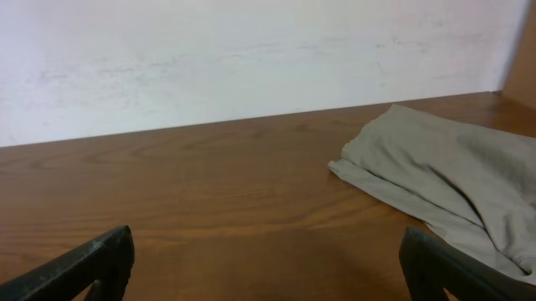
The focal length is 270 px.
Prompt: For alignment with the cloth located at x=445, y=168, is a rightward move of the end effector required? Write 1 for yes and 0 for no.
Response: 1

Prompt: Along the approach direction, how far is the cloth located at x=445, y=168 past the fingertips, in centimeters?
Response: 25.0 cm

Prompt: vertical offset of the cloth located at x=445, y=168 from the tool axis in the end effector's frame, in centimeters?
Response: down by 10.3 cm

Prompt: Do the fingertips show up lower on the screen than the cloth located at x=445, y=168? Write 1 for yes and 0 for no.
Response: 1

